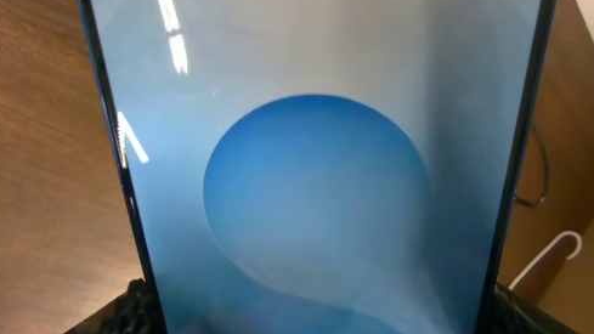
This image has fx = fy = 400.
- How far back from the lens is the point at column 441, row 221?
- 0.077 metres or so.
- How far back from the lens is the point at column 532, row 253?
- 0.732 metres or so.
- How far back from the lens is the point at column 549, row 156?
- 0.643 metres or so.
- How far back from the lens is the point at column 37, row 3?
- 0.284 metres or so.
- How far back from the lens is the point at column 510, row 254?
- 0.698 metres or so.
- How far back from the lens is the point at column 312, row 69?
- 0.068 metres or so.
